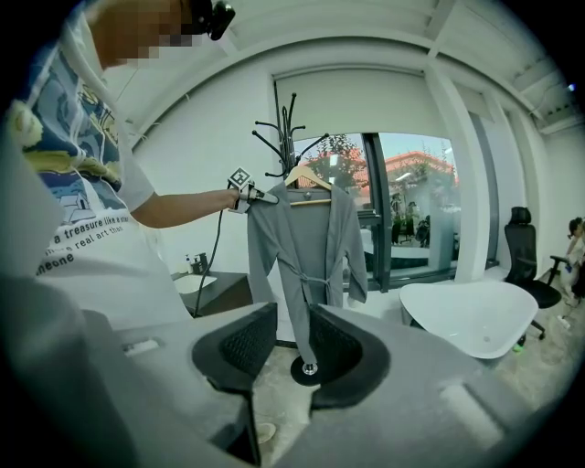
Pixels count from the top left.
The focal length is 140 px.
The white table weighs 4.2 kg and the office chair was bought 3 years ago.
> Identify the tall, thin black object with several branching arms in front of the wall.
It is a coat rack.
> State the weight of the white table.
4.2 kg
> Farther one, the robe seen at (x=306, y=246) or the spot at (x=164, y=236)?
the spot at (x=164, y=236)
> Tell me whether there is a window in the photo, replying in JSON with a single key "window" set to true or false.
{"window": true}
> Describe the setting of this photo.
It is a bright indoor room with white walls, like an office.
